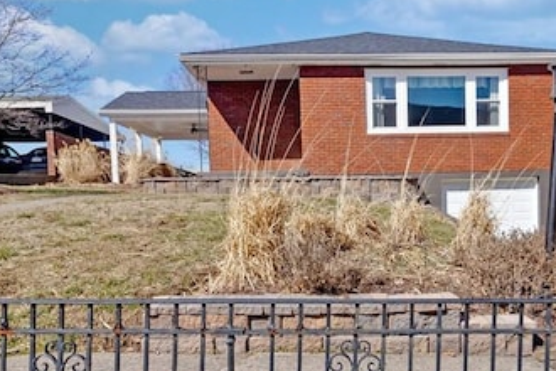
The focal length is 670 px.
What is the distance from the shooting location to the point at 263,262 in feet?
16.8

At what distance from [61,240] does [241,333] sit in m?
4.50

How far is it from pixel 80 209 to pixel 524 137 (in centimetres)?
962

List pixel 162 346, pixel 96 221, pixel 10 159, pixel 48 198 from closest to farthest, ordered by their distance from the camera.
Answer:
pixel 162 346 < pixel 96 221 < pixel 48 198 < pixel 10 159

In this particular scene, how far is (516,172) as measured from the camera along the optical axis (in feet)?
46.3

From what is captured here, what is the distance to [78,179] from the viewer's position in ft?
63.4

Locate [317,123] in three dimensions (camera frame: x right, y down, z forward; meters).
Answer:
(0.90, -1.35, 14.83)

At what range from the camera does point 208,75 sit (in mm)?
15816

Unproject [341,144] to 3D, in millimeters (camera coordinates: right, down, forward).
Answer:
(1398, -901, 14596)

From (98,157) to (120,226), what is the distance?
1288 cm

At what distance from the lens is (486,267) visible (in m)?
4.84

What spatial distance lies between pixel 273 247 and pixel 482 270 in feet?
5.32

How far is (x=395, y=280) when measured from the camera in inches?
202

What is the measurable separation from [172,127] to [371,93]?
871 cm

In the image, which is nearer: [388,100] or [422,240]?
[422,240]

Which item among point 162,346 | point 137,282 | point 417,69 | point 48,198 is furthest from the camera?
point 417,69

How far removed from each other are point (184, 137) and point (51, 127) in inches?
168

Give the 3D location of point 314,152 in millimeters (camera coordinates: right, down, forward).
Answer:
(821, -722, 14808)

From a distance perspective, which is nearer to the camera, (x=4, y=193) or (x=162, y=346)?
(x=162, y=346)

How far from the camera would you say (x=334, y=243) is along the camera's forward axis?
5.56 meters

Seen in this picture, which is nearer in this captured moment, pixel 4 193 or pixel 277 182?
pixel 277 182

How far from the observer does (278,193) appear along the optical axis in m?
5.60

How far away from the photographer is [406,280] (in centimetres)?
512
